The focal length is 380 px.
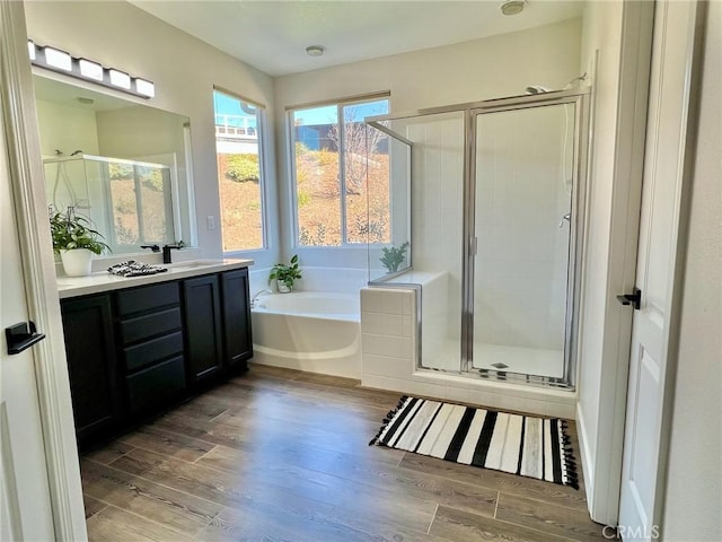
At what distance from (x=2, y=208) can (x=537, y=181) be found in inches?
127

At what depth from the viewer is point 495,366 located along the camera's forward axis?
286 centimetres

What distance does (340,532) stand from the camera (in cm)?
152

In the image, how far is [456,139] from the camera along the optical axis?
302cm

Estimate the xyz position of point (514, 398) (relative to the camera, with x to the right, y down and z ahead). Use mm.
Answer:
(987, 813, 2465)

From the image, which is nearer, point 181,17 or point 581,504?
point 581,504

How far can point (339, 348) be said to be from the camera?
10.1ft

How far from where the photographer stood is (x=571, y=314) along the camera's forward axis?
2.66 meters

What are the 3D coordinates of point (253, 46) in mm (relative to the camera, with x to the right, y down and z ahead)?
(-937, -1947, 3344)

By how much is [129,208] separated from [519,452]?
9.73 ft

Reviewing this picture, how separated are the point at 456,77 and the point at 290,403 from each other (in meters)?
3.01

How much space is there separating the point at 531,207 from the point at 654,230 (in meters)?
2.05

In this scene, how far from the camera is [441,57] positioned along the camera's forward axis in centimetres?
340

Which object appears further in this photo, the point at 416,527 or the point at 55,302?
the point at 416,527

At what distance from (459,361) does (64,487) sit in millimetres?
2335

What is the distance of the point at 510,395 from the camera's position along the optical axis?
8.11ft

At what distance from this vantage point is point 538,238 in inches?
123

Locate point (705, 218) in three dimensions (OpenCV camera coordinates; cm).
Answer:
(67, -10, 75)

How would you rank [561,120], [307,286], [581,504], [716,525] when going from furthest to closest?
[307,286], [561,120], [581,504], [716,525]

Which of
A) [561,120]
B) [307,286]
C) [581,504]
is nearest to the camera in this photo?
[581,504]

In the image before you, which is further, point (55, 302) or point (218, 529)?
point (218, 529)

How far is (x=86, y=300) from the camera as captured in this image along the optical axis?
1957mm

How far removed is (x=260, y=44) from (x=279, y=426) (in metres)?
3.06
